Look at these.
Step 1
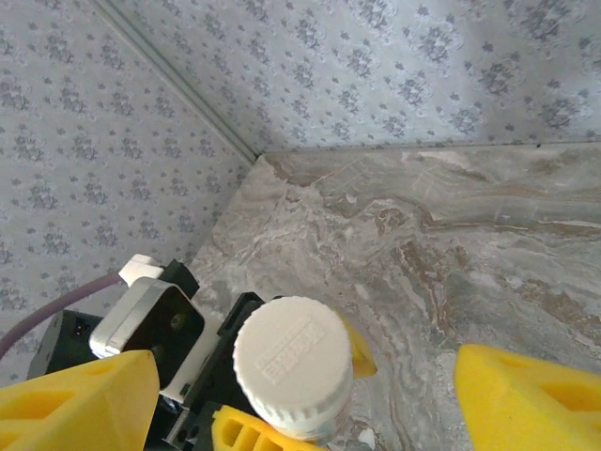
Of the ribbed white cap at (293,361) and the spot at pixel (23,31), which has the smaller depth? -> ribbed white cap at (293,361)
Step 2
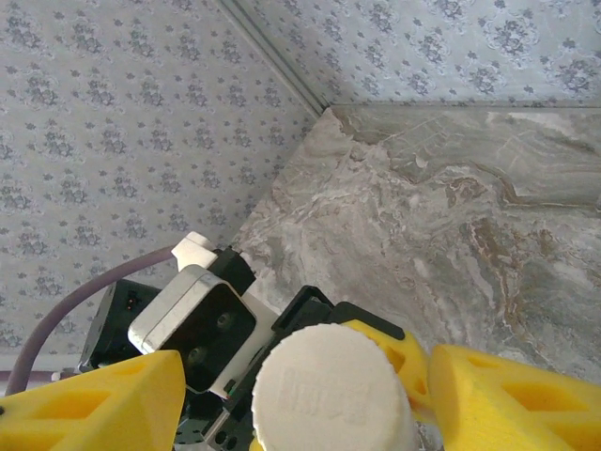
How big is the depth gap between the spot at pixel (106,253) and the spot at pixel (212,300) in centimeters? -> 57.2
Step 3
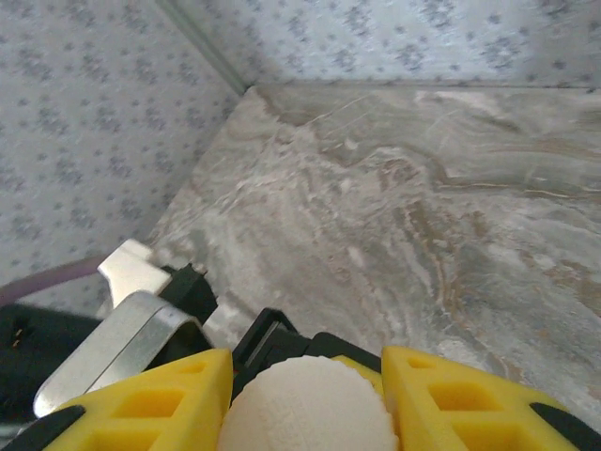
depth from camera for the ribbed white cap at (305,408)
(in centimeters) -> 7.5
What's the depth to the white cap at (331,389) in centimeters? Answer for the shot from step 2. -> 7.4
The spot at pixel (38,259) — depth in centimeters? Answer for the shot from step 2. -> 66.2
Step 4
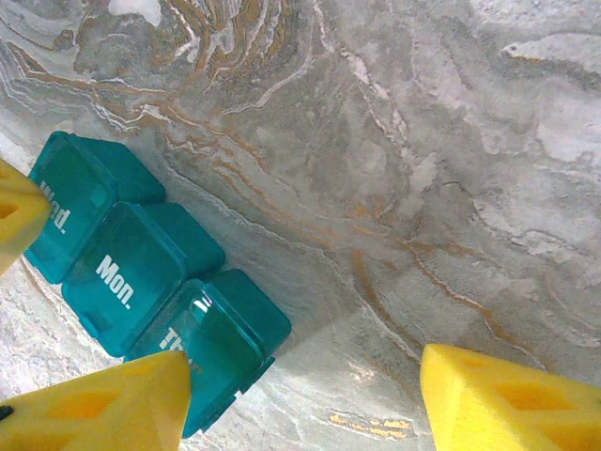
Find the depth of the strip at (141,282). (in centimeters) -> 9.6
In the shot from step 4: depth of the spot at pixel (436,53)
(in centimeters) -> 8.9
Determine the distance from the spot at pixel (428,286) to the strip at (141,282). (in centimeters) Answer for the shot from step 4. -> 7.5
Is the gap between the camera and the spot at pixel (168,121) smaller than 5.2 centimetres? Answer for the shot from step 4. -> No.
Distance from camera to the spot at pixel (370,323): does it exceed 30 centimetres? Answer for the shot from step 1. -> Yes.
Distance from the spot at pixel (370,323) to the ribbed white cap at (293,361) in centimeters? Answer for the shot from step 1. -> 36.8
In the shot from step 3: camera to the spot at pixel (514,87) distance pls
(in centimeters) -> 44.4
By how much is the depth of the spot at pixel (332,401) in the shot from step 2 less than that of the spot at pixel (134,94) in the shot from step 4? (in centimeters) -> 4.6
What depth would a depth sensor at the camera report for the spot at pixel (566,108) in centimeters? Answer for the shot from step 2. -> 45.5
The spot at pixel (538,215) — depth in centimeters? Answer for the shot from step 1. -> 42.8
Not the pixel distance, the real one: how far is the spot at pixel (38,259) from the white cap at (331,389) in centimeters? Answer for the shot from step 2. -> 76.3
